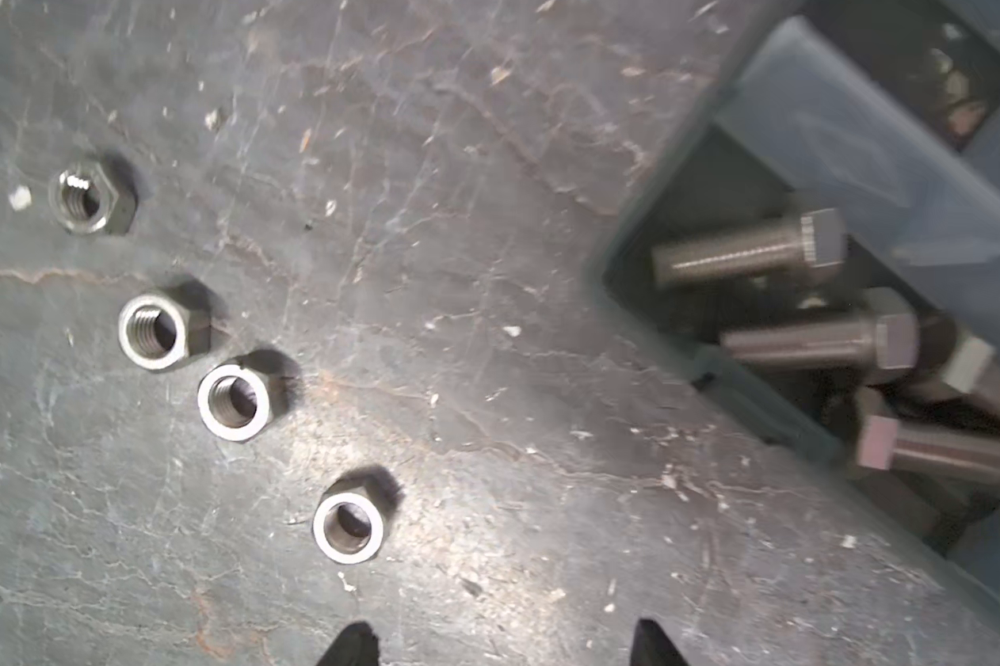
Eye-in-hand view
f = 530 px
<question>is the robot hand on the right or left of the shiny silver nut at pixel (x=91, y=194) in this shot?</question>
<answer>right</answer>
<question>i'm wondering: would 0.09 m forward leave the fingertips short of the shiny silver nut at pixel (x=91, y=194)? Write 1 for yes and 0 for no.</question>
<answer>1</answer>
